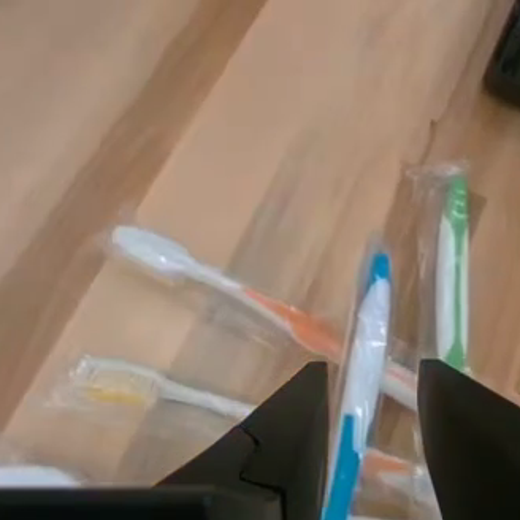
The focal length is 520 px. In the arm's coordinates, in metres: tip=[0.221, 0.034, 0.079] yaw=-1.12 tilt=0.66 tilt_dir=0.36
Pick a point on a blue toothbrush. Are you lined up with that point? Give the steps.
Blue toothbrush: pixel (354, 373)
Going straight down, the gripper lands at: (343, 412)
Gap right in the picture: about 0.005 m
Gap up in the picture: about 0.014 m
Picture right, in the arm's axes = (cos(yaw), sin(yaw)) = (cos(-1.12), sin(-1.12)) = (0.436, -0.900)
Picture up, in the arm's axes = (-sin(yaw), cos(yaw)) = (0.900, 0.436)
Move = gap right * picture right + gap up * picture up = 0.005 * (0.436, -0.900) + 0.014 * (0.900, 0.436) = (0.015, 0.002) m
Goal = tip + move = (0.221, 0.034) + (0.015, 0.002) = (0.236, 0.036) m
Distance to move = sqrt(0.015^2 + 0.002^2) = 0.015 m
Lined up (within 0.02 m)? 0.015 < 0.02, so yes
